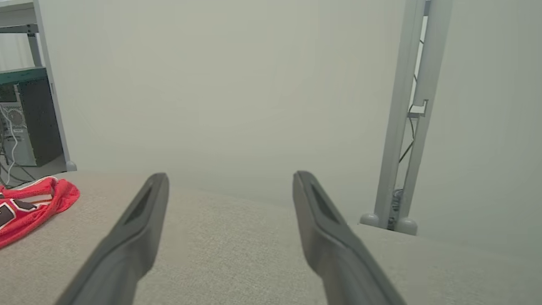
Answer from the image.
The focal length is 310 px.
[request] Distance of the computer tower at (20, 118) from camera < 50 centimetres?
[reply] no
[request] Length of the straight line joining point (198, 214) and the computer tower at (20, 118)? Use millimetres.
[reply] 1270 millimetres
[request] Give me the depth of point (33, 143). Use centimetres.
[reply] 132.0 centimetres
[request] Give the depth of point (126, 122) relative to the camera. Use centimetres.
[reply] 84.0 centimetres
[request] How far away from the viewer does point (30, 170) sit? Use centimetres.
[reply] 134.5 centimetres
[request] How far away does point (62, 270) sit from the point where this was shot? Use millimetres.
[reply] 308 millimetres
